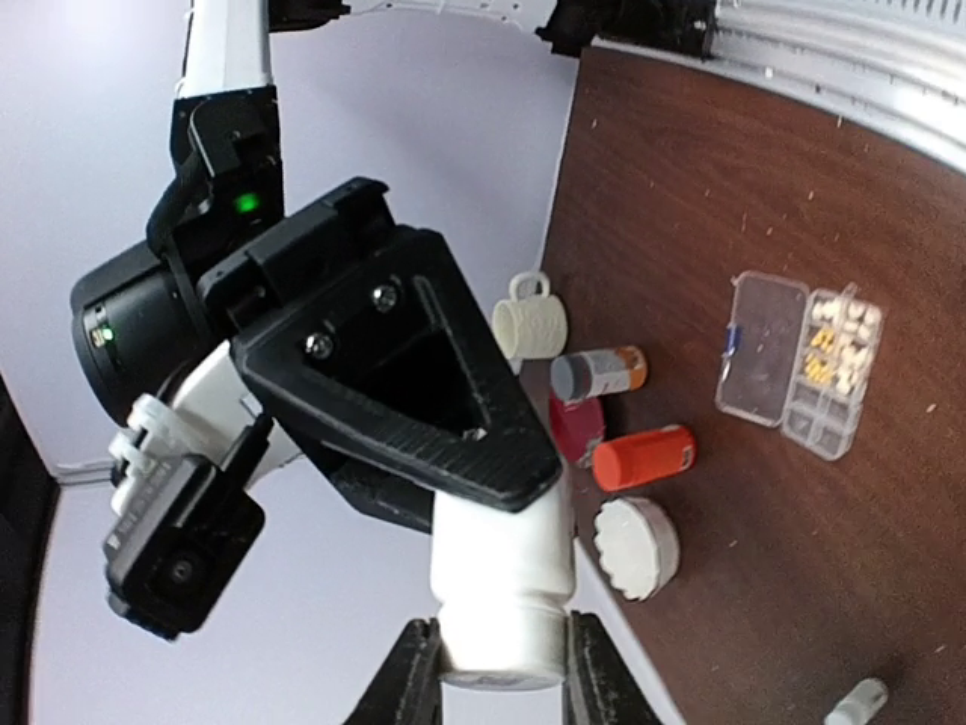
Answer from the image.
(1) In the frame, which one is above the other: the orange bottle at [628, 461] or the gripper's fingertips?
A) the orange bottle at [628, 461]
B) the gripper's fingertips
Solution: A) the orange bottle at [628, 461]
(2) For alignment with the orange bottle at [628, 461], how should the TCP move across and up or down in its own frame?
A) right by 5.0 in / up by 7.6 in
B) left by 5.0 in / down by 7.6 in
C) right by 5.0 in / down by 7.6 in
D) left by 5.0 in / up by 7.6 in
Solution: C) right by 5.0 in / down by 7.6 in
